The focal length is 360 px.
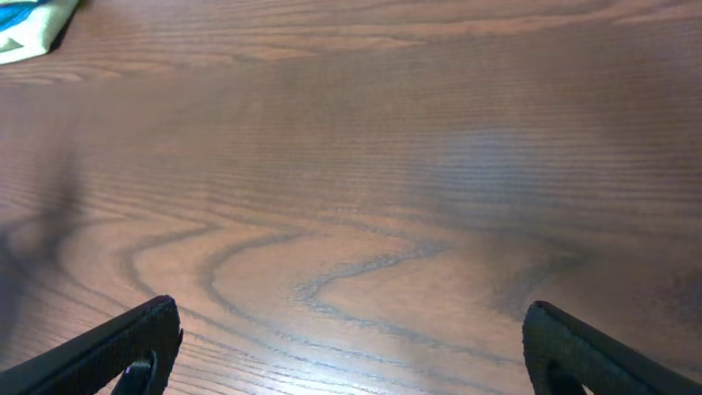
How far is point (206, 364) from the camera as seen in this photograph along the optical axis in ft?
0.898

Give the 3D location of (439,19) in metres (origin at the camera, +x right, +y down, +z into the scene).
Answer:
(0.082, -0.158, 0.316)

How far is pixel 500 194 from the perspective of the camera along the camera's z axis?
0.248m

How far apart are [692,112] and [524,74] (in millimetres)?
105

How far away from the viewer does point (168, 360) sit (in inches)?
3.58

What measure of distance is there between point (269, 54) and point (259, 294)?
9.53 inches

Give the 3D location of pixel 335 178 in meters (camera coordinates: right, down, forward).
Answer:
(-0.010, -0.015, 0.294)

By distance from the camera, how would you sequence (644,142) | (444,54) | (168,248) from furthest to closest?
(168,248), (444,54), (644,142)

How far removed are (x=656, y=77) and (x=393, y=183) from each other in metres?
0.193

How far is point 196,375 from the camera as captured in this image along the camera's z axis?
273 mm

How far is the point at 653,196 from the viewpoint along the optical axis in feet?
0.716

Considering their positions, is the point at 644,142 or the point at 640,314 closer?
the point at 640,314

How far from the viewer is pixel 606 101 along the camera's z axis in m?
0.247

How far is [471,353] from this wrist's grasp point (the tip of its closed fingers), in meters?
0.161

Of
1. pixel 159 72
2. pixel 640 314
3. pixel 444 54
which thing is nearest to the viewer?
pixel 640 314

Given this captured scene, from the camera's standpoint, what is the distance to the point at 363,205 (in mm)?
278

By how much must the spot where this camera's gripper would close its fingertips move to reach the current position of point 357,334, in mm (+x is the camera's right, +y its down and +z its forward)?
(7, 61, 152)

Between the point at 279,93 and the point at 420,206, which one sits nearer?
the point at 420,206

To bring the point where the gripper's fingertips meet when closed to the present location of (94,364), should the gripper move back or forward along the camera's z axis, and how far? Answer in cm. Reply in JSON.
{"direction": "back", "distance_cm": 2.7}

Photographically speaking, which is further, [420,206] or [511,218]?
[420,206]

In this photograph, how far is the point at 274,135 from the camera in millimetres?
330

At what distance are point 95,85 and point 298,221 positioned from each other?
0.364 meters

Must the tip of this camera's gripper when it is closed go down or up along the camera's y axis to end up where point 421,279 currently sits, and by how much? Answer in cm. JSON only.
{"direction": "down", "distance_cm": 2.2}

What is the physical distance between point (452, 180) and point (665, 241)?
12.9 centimetres

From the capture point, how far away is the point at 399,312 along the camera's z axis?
0.242 metres

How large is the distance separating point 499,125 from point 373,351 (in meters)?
0.186

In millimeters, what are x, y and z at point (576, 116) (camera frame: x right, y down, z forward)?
(161, -56, 249)
